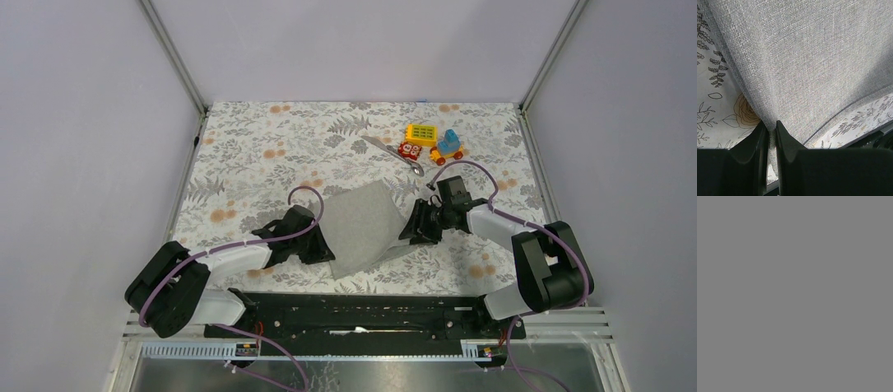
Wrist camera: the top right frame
Q: In 3D, how far are the fingertips from the cloth @ column 824, row 61? In cm, please. A rough figure will do.
A: roughly 7 cm
